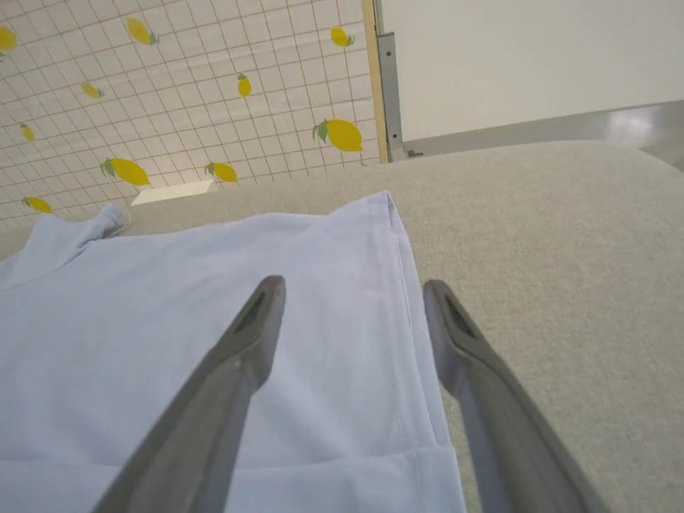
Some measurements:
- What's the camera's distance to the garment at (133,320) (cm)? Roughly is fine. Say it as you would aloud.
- twenty-seven centimetres
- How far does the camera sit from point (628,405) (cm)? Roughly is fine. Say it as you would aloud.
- eighteen centimetres
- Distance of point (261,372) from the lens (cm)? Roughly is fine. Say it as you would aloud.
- nine centimetres
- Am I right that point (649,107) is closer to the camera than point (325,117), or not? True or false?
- false
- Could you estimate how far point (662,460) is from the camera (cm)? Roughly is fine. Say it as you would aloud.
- sixteen centimetres
